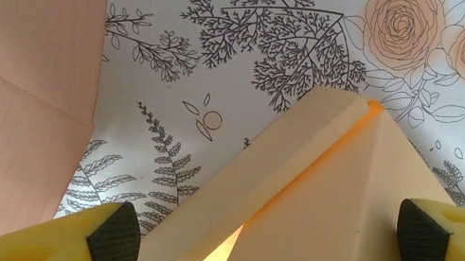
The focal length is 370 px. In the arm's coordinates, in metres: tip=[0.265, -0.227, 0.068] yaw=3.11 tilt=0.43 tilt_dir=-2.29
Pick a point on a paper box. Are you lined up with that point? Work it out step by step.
Paper box: pixel (331, 216)
Spot straight below the gripper: (248, 189)
Error right in the image ≈ 0.015 m
Error up in the image ≈ 0.001 m
Image right, in the arm's axes = (cos(yaw), sin(yaw)) = (cos(3.11), sin(3.11)) = (-1.000, 0.032)
Image up, in the arm's axes = (-sin(yaw), cos(yaw)) = (-0.032, -1.000)
Move = error right · image right + error up · image up = 0.015 · (-1.000, 0.032) + 0.001 · (-0.032, -1.000) = (-0.015, -0.001) m
Target = tip + move = (0.265, -0.227) + (-0.015, -0.001) = (0.250, -0.228) m
Distance to move = √((-0.015)² + (-0.001)²) = 0.015 m
Lined up (within 0.02 m)? 0.015 < 0.02, so yes
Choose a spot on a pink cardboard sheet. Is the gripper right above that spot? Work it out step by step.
Pink cardboard sheet: pixel (9, 74)
Spot straight below the gripper: (248, 189)
Error right in the image ≈ -0.067 m
Error up in the image ≈ 0.036 m
Image right, in the arm's axes = (cos(yaw), sin(yaw)) = (cos(3.11), sin(3.11)) = (-1.000, 0.032)
Image up, in the arm's axes = (-sin(yaw), cos(yaw)) = (-0.032, -1.000)
Move = error right · image right + error up · image up = -0.067 · (-1.000, 0.032) + 0.036 · (-0.032, -1.000) = (0.066, -0.038) m
Target = tip + move = (0.265, -0.227) + (0.066, -0.038) = (0.331, -0.265) m
Distance to move = √(0.066² + (-0.038)²) = 0.076 m
Lined up (within 0.02 m)? 0.076 ≥ 0.02, so no
